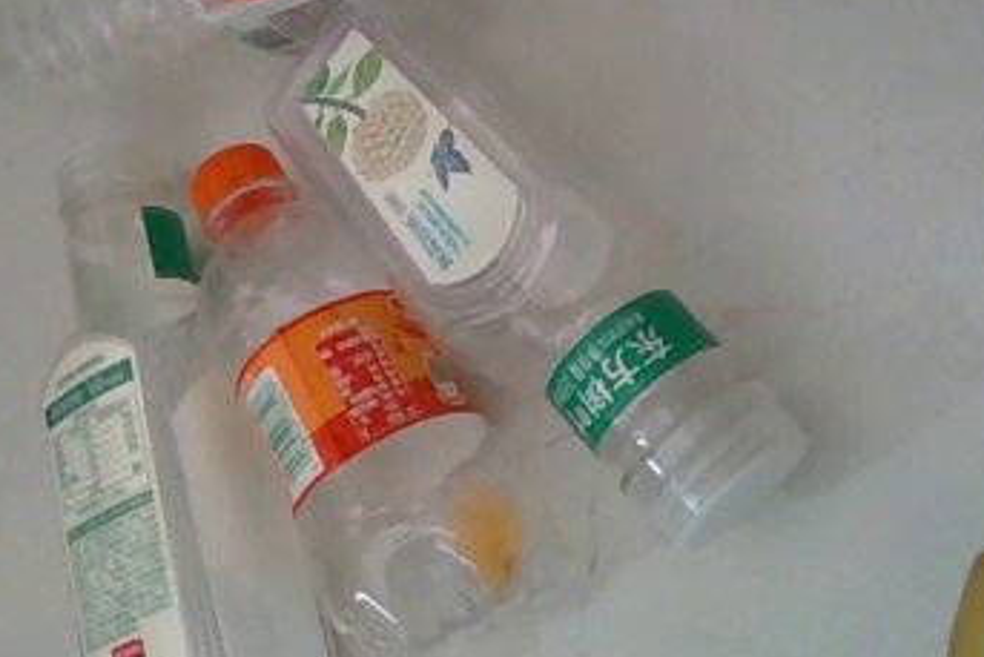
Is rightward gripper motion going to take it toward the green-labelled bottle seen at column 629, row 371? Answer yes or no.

yes

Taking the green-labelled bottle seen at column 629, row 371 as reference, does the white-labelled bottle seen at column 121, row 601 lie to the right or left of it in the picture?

left

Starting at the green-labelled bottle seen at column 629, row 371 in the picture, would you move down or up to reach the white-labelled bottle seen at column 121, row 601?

down

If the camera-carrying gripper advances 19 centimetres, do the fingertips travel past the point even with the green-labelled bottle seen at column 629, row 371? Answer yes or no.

yes

